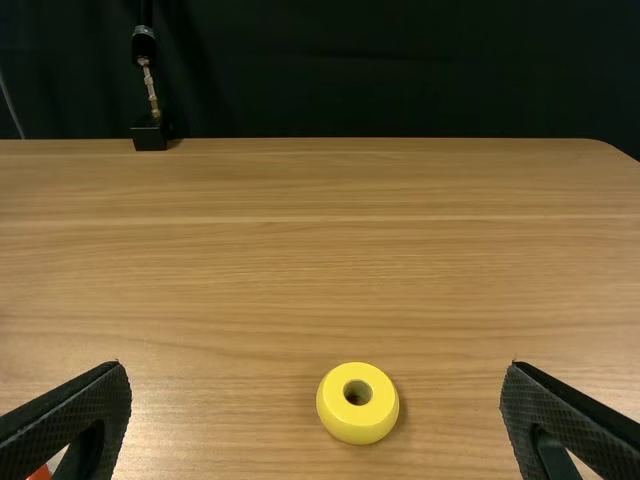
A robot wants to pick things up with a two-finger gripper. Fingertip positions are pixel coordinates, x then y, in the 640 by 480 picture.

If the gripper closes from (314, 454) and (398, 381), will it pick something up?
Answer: Yes

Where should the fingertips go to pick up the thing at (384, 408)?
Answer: [[299, 400], [415, 421]]

